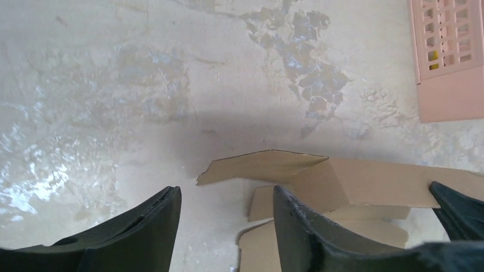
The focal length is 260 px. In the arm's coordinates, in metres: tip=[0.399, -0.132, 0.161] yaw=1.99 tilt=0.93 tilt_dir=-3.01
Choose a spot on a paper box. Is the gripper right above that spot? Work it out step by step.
Paper box: at (363, 192)
Where the gripper would land: (183, 176)
Error right in the image: about 0.124 m
Error up in the image: about -0.007 m
Image right, in the arm's axes = (cos(yaw), sin(yaw)) = (cos(1.99), sin(1.99)) = (-0.407, 0.913)
Image up, in the arm's axes = (-sin(yaw), cos(yaw)) = (-0.913, -0.407)
Move = error right * image right + error up * image up = 0.124 * (-0.407, 0.913) + (-0.007) * (-0.913, -0.407) = (-0.044, 0.116) m
New position = tip + move = (0.399, -0.132) + (-0.044, 0.116) = (0.355, -0.016) m
Length of the move = sqrt((-0.044)^2 + 0.116^2) = 0.124 m
Lined up (within 0.02 m)? 0.124 >= 0.02, so no
